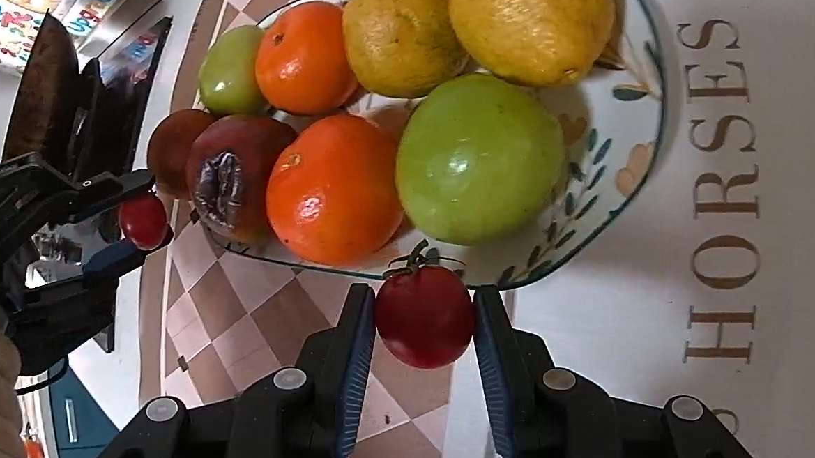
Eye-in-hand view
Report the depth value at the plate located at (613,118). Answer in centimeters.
Approximately 14.8 centimeters

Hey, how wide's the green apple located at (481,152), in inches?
Approximately 2.0 inches

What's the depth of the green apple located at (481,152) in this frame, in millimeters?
Approximately 128 millimeters

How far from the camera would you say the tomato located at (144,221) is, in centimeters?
Approximately 19.1 centimeters

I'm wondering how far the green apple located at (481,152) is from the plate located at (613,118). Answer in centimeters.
Approximately 5.9 centimeters

